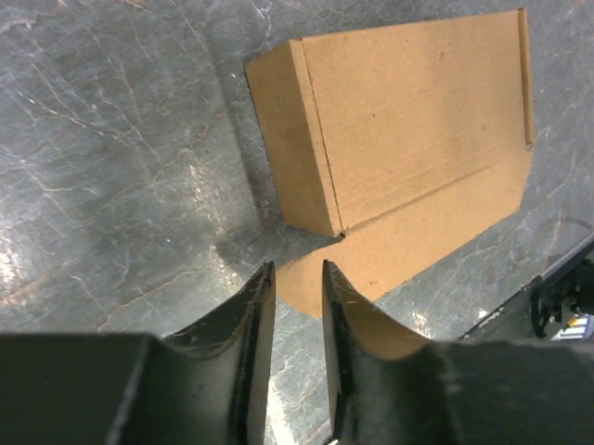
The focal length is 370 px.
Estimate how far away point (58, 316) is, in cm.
16.2
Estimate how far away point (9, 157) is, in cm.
14.5
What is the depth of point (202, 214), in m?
0.191
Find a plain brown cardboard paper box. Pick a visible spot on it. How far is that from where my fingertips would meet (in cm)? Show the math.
Where the fingertips would meet: pixel (297, 271), depth ≈ 14.9 cm
Plain brown cardboard paper box: pixel (396, 127), depth ≈ 18.6 cm
Forward = object depth − fingertip depth = 18.6 − 14.9 = 3.7 cm
Right of the fingertips ≈ 5.1 cm
Down from the fingertips ≈ -6.9 cm
Total distance = √(forward² + right² + down²) = √(3.7² + 5.1² + (-6.9)²) = 9.3 cm
